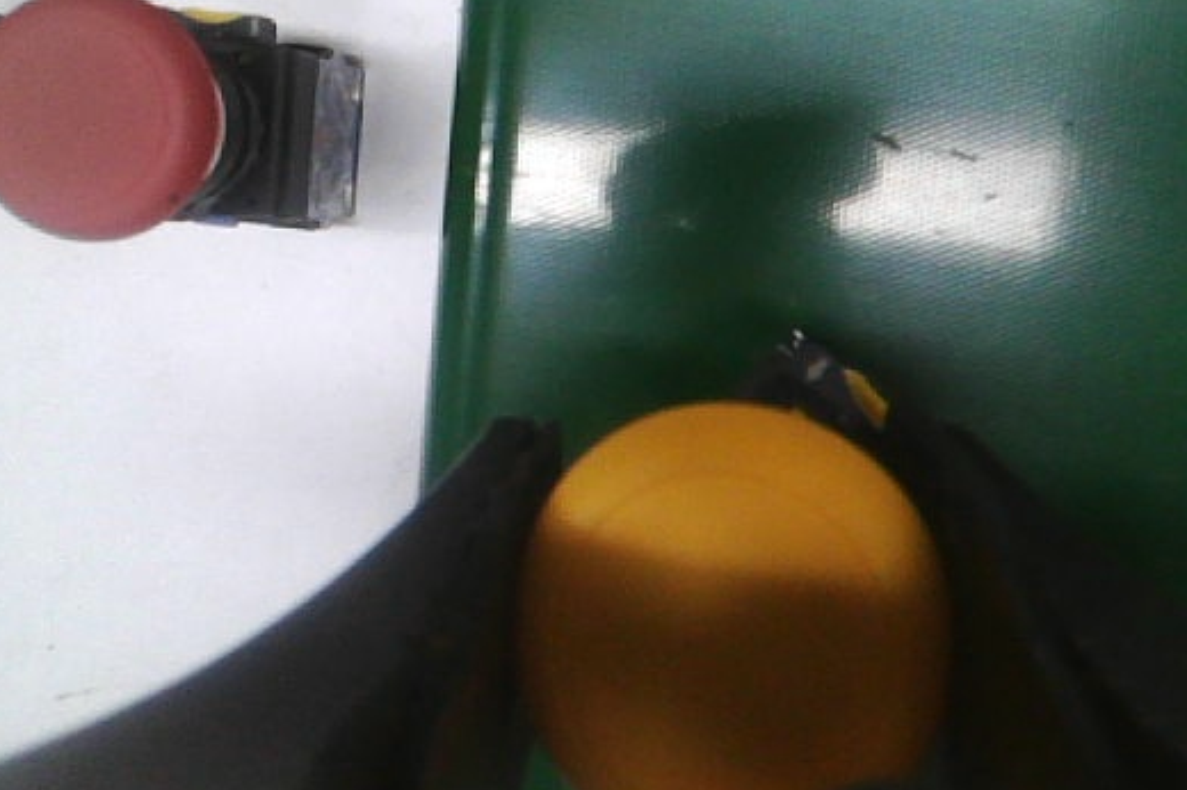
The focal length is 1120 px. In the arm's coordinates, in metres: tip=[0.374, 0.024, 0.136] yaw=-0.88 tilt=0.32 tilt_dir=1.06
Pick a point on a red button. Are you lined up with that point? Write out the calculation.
Red button: at (106, 115)
Where the gripper would land: (714, 561)
Error right in the image ≈ -0.096 m
Error up in the image ≈ 0.046 m
Image right, in the arm's axes = (cos(yaw), sin(yaw)) = (cos(-0.88), sin(-0.88)) = (0.637, -0.771)
Image up, in the arm's axes = (-sin(yaw), cos(yaw)) = (0.771, 0.637)
Move = error right * image right + error up * image up = -0.096 * (0.637, -0.771) + 0.046 * (0.771, 0.637) = (-0.026, 0.103) m
New position = tip + move = (0.374, 0.024) + (-0.026, 0.103) = (0.348, 0.127) m
Length of the move = sqrt((-0.026)^2 + 0.103^2) = 0.106 m
Lined up (within 0.02 m)? 0.106 >= 0.02, so no
